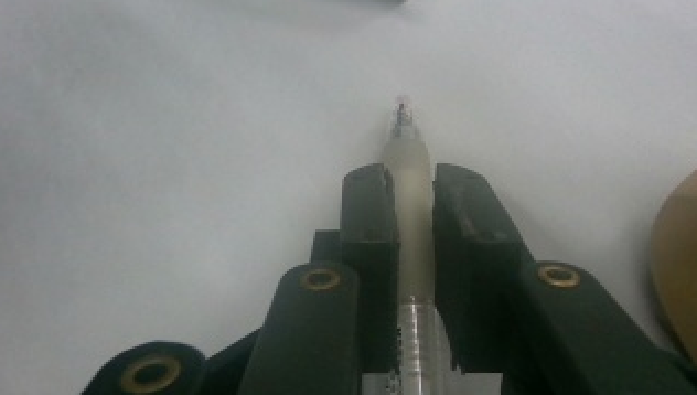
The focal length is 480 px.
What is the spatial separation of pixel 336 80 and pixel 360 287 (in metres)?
0.075

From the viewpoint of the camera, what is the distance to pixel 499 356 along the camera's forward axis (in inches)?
2.95

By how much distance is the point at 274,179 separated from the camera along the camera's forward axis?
0.392ft

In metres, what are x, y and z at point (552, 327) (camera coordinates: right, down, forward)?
(0.026, 0.016, 0.058)

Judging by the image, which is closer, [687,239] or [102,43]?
[687,239]

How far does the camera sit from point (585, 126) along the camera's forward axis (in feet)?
0.404

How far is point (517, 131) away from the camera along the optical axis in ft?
0.405

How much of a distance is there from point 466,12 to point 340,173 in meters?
0.069

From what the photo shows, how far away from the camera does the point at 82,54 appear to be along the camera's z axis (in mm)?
143

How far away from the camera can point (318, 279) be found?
70 millimetres

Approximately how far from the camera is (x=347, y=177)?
0.097 meters

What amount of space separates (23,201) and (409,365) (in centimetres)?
10.0

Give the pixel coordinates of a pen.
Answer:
[413, 232]

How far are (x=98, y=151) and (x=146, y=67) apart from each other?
0.029 meters

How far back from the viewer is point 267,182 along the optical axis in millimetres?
119

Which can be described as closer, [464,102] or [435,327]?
[435,327]

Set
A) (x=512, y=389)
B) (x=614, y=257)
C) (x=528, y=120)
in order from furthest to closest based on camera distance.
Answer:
1. (x=528, y=120)
2. (x=614, y=257)
3. (x=512, y=389)

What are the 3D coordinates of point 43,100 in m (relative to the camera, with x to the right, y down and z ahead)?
(-0.082, -0.026, 0.135)
